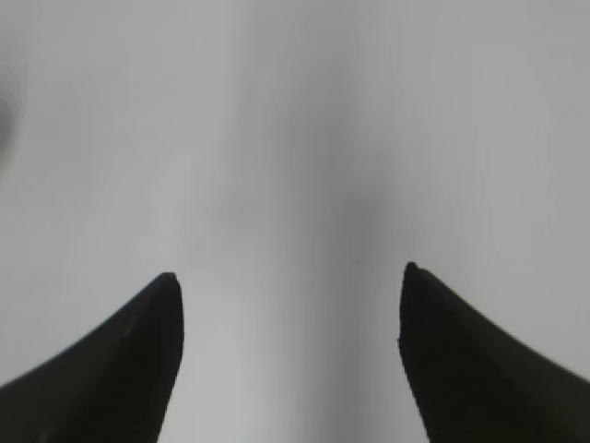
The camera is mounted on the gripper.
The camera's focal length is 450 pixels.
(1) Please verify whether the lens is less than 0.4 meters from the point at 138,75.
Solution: yes
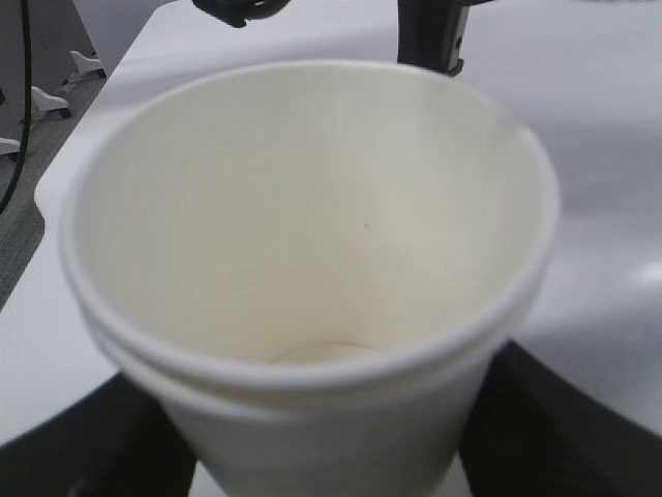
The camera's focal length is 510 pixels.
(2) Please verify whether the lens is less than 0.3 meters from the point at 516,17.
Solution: no
